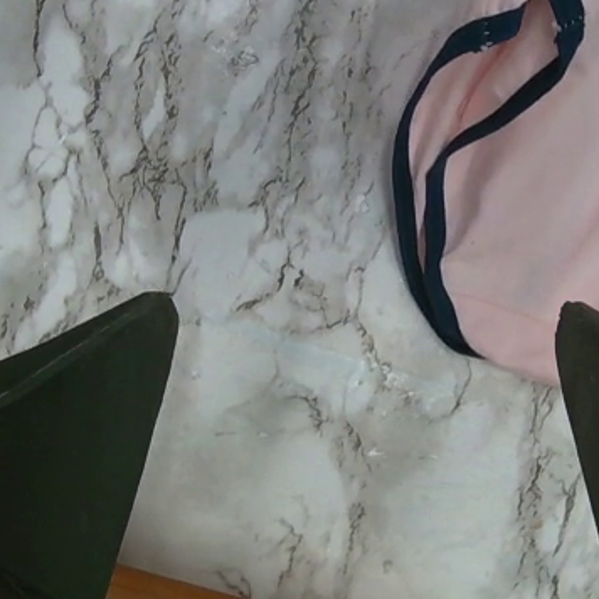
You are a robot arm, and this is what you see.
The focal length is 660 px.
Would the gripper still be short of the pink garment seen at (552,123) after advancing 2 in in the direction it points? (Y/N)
Y.

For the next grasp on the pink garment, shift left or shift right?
The pink garment? right.

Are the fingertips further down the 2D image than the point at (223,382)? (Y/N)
N.

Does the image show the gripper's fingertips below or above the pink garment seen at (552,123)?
In the image, the gripper's fingertips are below the pink garment seen at (552,123).

